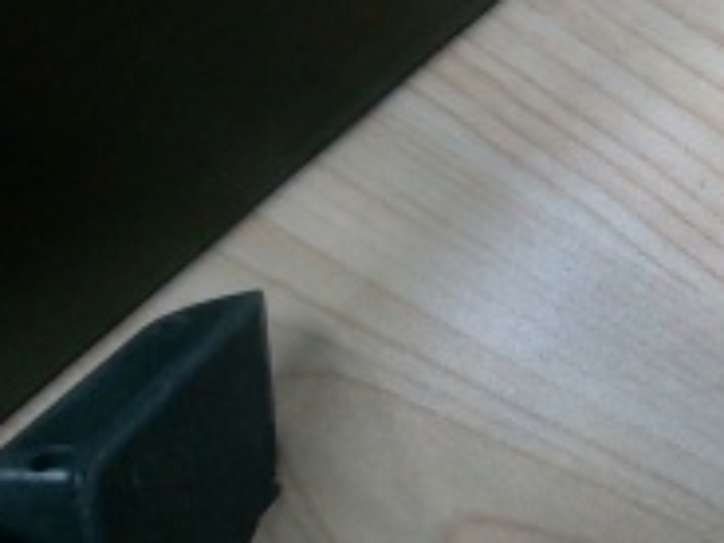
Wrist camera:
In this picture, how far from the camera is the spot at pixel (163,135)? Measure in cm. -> It's about 10.2cm away.
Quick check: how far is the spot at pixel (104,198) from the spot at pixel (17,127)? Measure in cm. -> They're about 1.4cm apart.
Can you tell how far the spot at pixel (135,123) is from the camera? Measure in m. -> 0.098m or so.
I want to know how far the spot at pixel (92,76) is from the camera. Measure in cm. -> I'd estimate 9.1cm.
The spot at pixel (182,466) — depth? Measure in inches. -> I'd estimate 2.9in.
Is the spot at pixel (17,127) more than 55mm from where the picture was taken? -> Yes
